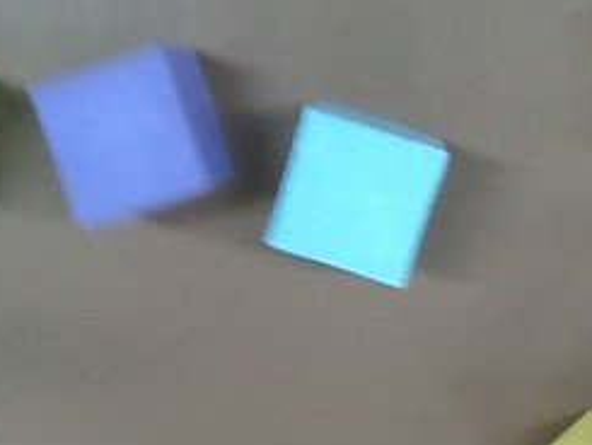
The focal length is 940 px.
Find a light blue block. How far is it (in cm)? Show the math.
Position in the image: (366, 177)
Endpoints: (334, 268), (381, 120)
Size in pixels = sqrt((381 - 334)^2 + (268 - 120)^2) = 155 px
Physical size ≈ 6.3 cm
Distance from the camera = focal length * physical size / size in pixels = 940 * 6.3 / 155 = 38.2 cm
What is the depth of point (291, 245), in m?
0.388
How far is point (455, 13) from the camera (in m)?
0.420
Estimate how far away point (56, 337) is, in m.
0.472
